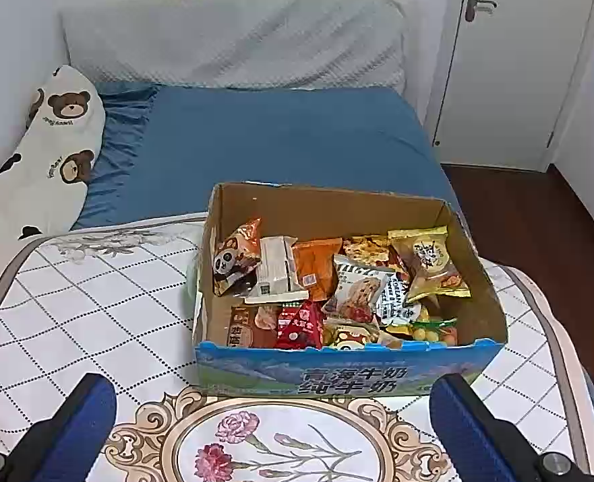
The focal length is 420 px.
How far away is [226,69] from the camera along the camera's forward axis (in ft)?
5.417

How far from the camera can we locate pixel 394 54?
1.660m

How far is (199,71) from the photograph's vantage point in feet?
5.382

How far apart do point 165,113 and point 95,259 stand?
3.702ft

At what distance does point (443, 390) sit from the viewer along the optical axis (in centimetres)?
10.4

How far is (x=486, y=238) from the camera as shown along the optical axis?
1788mm

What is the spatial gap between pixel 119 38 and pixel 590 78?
7.707 feet

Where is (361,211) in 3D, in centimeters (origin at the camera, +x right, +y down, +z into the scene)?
(9.1, -4.1, 57.8)

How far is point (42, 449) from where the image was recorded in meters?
0.067

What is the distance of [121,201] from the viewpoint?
1171 millimetres

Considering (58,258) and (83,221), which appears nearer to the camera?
(58,258)

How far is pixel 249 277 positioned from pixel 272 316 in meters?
0.071

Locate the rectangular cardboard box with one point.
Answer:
[484, 301]

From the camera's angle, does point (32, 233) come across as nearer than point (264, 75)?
Yes

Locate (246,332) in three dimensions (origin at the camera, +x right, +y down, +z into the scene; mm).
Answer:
(-59, 107, 476)

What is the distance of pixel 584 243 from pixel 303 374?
2.098 m

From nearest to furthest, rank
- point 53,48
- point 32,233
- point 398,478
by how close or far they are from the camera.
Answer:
1. point 398,478
2. point 32,233
3. point 53,48

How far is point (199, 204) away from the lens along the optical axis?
118.0 cm
